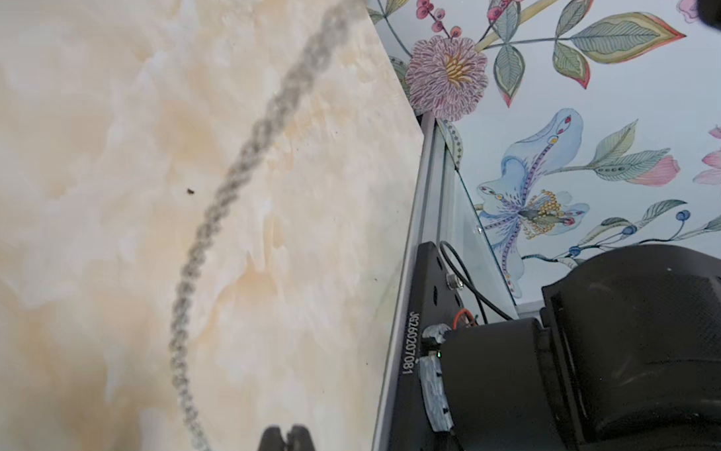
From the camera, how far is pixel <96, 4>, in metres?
0.122 m.
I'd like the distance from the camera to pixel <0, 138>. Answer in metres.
0.089 m.
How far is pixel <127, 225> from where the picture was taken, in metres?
0.115 m.
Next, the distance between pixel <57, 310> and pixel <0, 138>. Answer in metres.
0.039 m.
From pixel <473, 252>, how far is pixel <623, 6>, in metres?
0.248 m.
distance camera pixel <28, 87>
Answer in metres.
0.097 m.
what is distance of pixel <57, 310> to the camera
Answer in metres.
0.093 m.
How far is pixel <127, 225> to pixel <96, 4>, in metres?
0.066 m.
